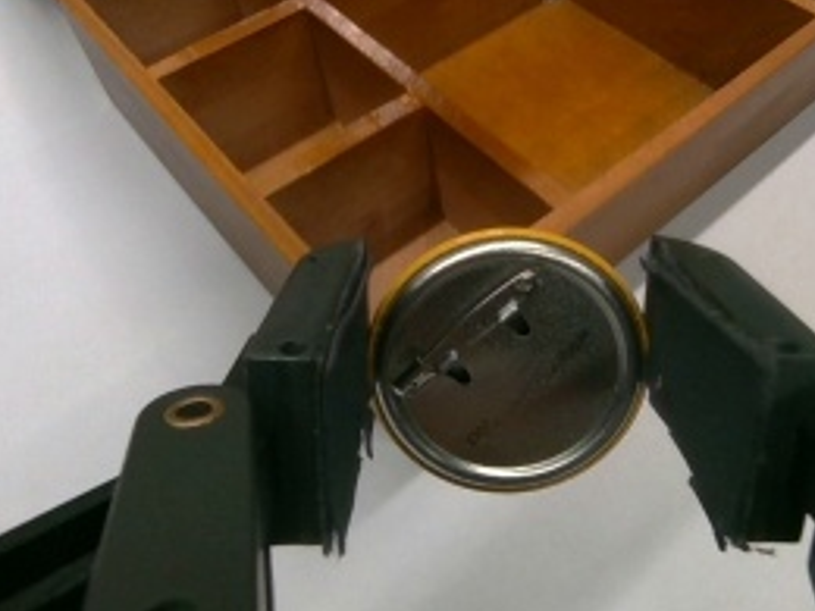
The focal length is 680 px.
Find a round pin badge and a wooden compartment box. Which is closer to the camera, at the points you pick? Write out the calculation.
Round pin badge: pixel (506, 358), depth ≈ 9.5 cm
Wooden compartment box: pixel (512, 79), depth ≈ 28.2 cm
Comparison: 9.5 < 28.2
Answer: round pin badge
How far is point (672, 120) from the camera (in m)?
0.267
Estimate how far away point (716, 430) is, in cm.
7.8
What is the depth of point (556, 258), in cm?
9.5
